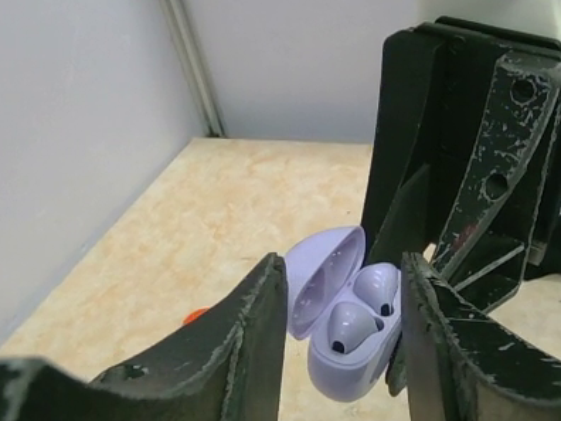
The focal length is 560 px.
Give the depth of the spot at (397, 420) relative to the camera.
49.6 cm
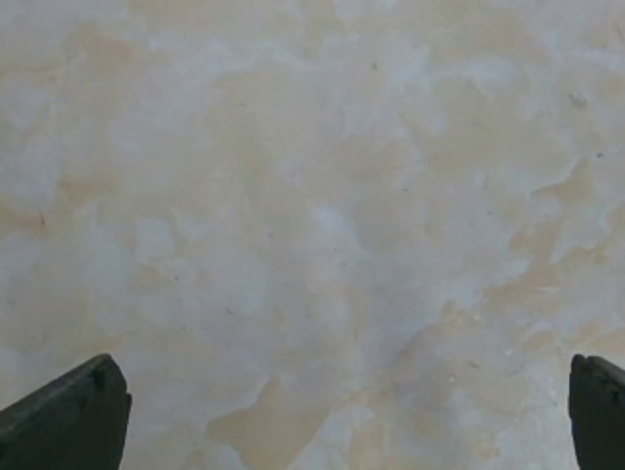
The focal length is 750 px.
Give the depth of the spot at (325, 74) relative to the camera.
29.6 cm
